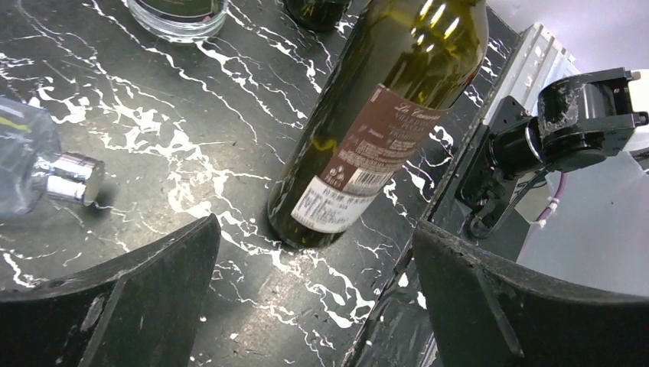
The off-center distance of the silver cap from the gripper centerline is 6 inches to the left.
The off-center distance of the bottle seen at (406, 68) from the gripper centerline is 2 inches to the right.
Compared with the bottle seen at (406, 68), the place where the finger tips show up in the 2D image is lower.
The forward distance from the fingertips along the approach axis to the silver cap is 2 inches.
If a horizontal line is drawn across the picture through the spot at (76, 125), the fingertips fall below it.
